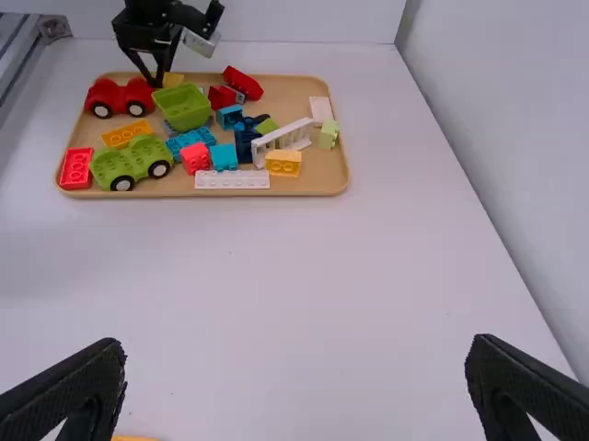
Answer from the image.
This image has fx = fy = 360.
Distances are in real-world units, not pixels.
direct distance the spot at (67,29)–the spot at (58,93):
6.9 inches
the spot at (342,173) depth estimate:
20.1 inches
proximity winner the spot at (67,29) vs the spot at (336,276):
the spot at (336,276)
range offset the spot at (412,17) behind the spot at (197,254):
12.2 inches
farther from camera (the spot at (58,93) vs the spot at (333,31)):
the spot at (333,31)
